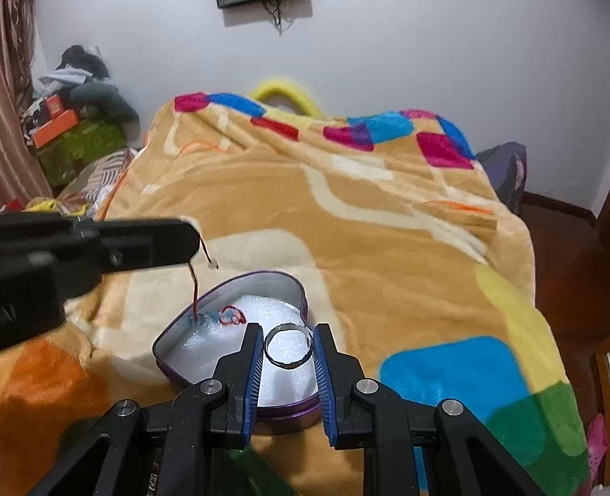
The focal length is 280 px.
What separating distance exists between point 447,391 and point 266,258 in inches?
6.79

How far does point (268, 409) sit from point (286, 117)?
2.238 feet

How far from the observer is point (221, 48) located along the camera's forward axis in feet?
3.559

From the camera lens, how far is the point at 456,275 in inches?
8.27

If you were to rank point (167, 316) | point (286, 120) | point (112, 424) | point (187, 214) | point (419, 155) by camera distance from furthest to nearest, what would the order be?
point (286, 120) → point (419, 155) → point (187, 214) → point (167, 316) → point (112, 424)

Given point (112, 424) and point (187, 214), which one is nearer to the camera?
point (112, 424)

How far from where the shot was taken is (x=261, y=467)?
105mm

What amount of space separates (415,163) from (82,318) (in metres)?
0.583

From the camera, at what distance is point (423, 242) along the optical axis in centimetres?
24.4

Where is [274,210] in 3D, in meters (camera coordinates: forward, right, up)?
(0.262, -0.028, 0.035)

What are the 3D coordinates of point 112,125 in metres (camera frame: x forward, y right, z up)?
(1.319, -1.158, 0.777)

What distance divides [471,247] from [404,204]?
93 millimetres

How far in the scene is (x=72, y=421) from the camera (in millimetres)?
110

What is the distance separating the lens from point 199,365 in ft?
0.460

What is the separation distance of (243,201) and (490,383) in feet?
0.854

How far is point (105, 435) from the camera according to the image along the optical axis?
45 mm

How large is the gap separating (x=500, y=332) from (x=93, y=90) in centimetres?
183.2

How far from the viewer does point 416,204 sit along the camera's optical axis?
1.184 ft

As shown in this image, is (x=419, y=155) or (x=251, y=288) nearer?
(x=251, y=288)

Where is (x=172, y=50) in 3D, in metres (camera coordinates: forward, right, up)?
(1.093, -0.667, 1.058)

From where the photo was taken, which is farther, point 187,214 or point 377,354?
point 187,214

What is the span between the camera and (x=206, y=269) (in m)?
0.233

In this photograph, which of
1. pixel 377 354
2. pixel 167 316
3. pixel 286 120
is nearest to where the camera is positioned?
pixel 377 354
